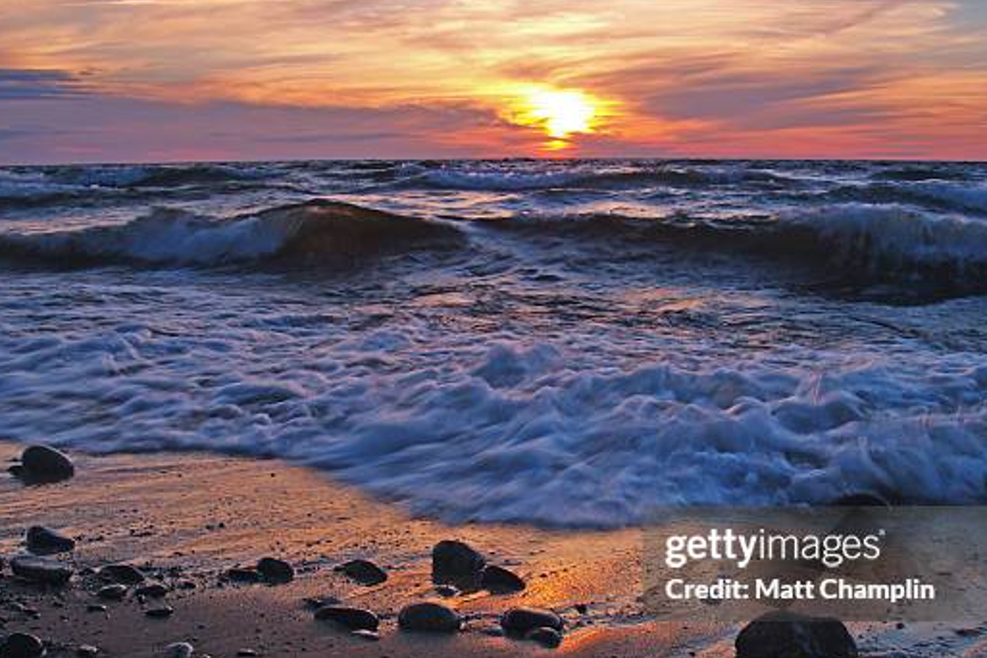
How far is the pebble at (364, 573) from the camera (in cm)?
328.8
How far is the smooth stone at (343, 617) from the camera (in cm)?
291.4
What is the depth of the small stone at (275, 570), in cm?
326.4
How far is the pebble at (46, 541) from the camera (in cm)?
347.3
